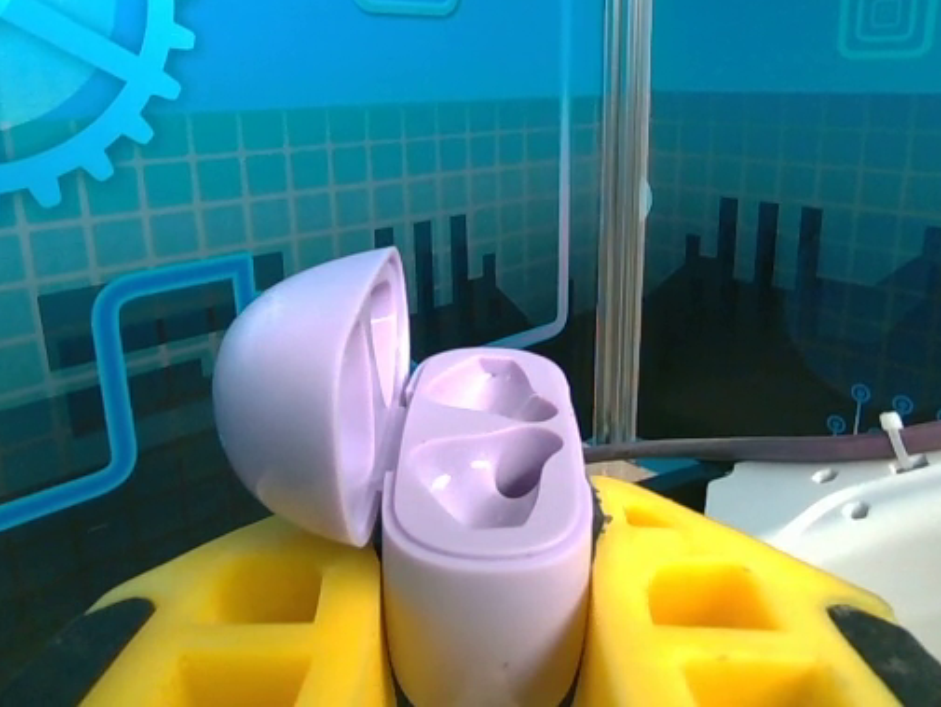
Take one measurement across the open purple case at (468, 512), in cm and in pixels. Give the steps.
Actual size: about 4.5 cm
Opposite edges: (289, 280), (578, 655)
Size in pixels = sqrt((578 - 289)^2 + (655 - 280)^2) = 473 px
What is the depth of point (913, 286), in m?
0.632
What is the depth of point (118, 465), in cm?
51.7
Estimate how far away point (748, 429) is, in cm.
78.0
